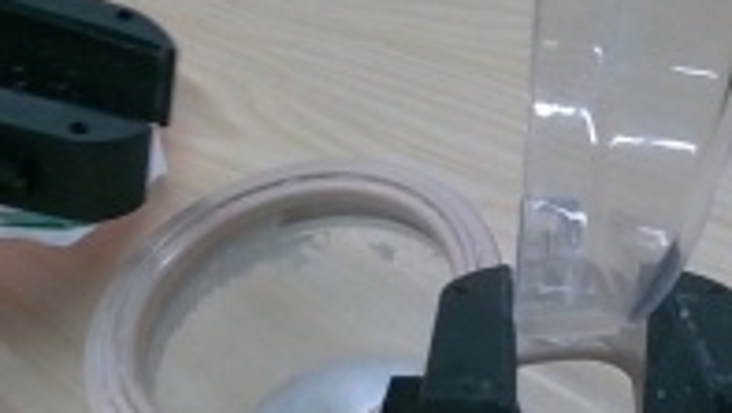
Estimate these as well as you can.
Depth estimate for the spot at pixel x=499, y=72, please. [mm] 352 millimeters
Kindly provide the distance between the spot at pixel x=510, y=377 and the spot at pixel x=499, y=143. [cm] 24.8 centimeters
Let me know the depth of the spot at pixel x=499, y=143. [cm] 31.8 centimeters
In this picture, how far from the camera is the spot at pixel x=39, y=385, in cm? 28.2 centimeters
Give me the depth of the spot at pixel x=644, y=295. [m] 0.088 meters
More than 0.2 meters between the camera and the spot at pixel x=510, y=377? no
